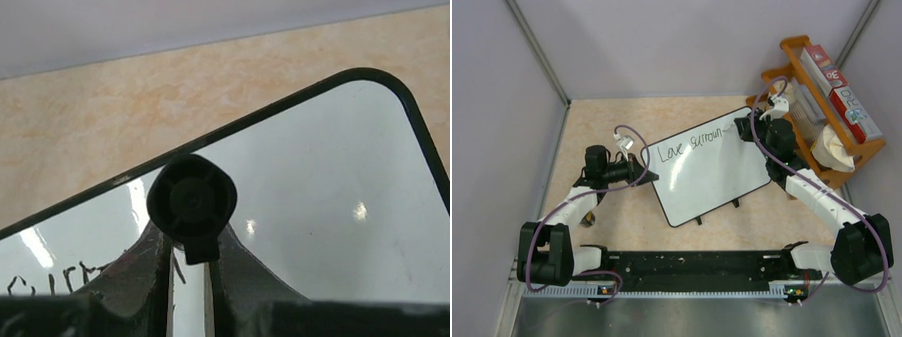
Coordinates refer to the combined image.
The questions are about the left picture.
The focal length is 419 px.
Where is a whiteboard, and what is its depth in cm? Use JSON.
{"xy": [321, 176], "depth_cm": 20.3}
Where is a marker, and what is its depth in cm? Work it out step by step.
Position in the image: (191, 200)
Edge pixels: (166, 235), (231, 178)
Apparent size = sqrt((231 - 166)^2 + (235 - 178)^2) = 86 px
Physical size ≈ 1.8 cm
Depth = focal length * physical size / apparent size = 419 * 1.8 / 86 = 8.8 cm
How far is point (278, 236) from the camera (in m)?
0.210
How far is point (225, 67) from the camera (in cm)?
55.2
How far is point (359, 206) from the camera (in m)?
0.201
